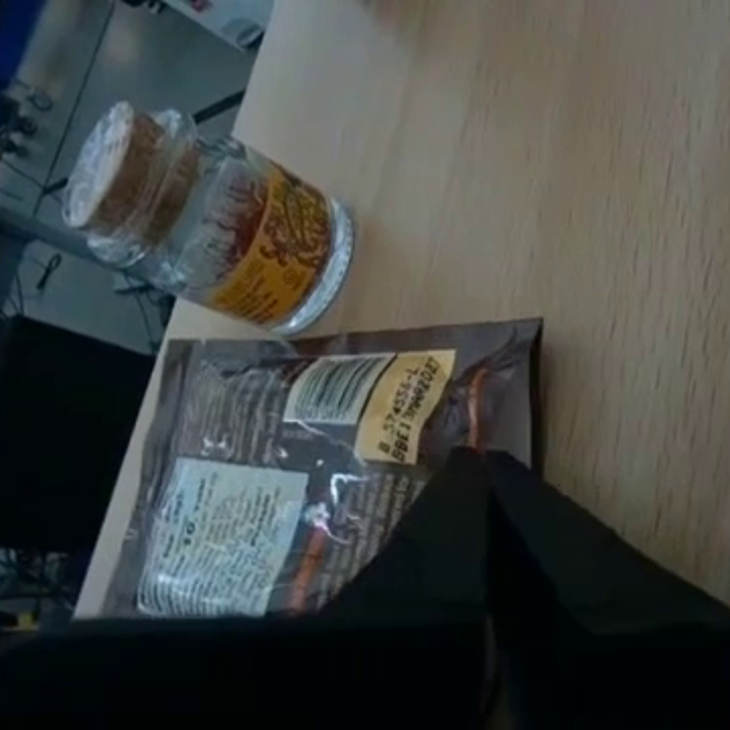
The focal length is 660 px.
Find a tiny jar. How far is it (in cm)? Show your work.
Pixel: (199, 220)
Opposite edges: (80, 156), (339, 286)
Size in the image = √((339 − 80)² + (286 − 156)²) = 290 px
True size ≈ 6.6 cm
Distance = focal length × true size ÷ size in the image = 660 × 6.6 ÷ 290 = 15.0 cm
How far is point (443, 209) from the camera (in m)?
0.15
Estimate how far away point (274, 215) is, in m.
0.16
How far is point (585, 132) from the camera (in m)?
0.13
